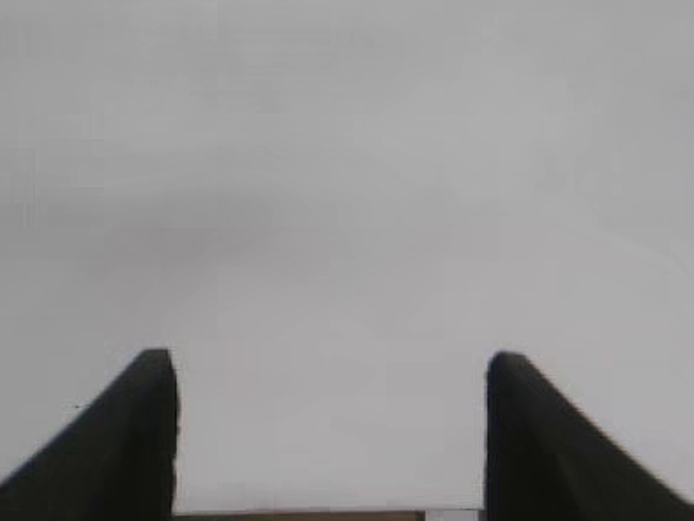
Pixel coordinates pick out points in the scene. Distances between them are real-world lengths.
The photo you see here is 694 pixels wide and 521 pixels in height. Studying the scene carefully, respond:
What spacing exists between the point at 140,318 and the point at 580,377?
16.2 centimetres

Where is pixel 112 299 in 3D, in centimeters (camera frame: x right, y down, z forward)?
(-8.7, 1.4, 33.7)

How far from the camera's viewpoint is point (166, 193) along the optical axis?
1.161 ft

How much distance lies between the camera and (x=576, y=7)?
397 millimetres

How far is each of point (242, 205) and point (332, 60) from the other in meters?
0.08

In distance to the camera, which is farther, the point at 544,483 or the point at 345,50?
the point at 345,50

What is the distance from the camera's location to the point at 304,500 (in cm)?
31.7

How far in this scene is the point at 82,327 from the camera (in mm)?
333

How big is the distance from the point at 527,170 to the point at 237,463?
160mm

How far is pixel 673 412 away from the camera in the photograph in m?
0.33

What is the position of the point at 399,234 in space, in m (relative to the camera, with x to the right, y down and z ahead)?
(0.021, -0.010, 0.353)

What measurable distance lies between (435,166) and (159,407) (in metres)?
0.27

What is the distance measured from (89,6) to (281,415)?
195 millimetres

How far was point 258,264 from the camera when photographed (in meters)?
0.34

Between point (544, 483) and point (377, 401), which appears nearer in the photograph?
point (544, 483)

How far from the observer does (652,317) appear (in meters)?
0.35

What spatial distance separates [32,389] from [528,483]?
0.26 metres

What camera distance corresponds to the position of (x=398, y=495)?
0.32 m

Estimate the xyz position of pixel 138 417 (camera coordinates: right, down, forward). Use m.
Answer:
(-0.023, 0.017, 0.100)

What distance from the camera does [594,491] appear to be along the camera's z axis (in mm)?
89
